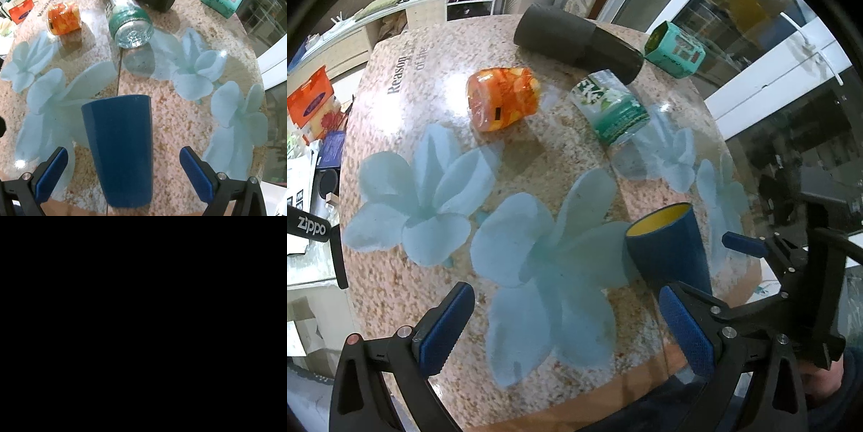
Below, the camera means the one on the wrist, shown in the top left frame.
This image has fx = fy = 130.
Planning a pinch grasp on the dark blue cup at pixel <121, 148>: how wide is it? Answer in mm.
61
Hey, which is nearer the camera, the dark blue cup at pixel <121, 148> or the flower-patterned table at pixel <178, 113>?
dark blue cup
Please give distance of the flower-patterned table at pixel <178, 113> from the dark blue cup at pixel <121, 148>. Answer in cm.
10.8
